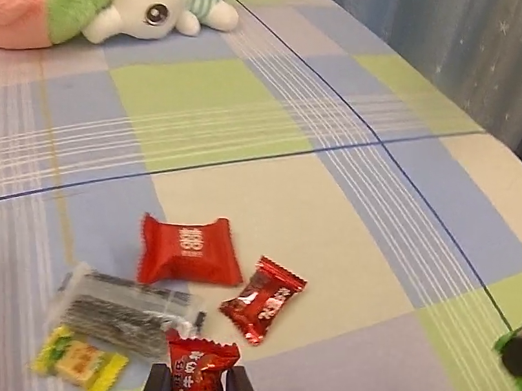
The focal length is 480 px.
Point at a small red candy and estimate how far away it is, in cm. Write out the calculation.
Location: (192, 253)
Endpoints: (144, 249), (233, 250)
Span in the image = sqrt((233 - 144)**2 + (250 - 249)**2) = 89 px
Physical span ~ 5.9 cm
Distance from the camera = focal length * physical span / span in the image = 480 * 5.9 / 89 = 31.8 cm
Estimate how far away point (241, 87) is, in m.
0.47
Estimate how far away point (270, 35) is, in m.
0.56
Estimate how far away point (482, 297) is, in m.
0.32
